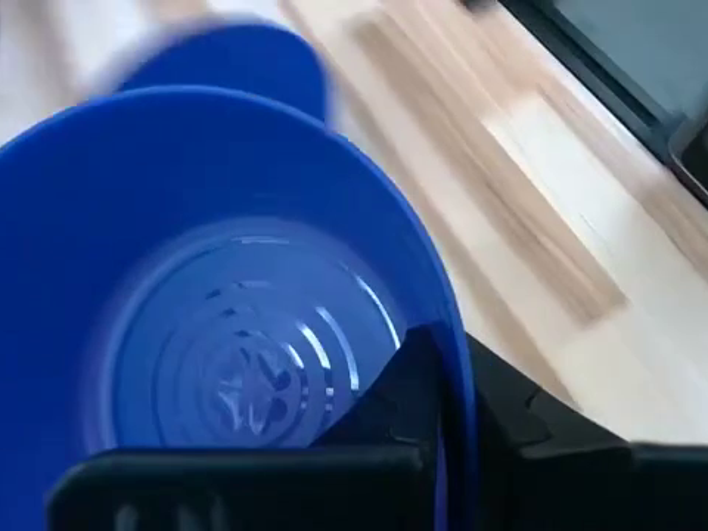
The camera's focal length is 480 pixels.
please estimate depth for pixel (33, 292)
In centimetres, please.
13.4 cm

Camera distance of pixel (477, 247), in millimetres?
216 mm

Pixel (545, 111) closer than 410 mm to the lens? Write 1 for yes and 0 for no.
1

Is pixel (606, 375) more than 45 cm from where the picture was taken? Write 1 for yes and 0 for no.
0

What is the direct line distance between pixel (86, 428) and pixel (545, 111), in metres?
0.233 m

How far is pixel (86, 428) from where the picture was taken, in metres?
0.141 m

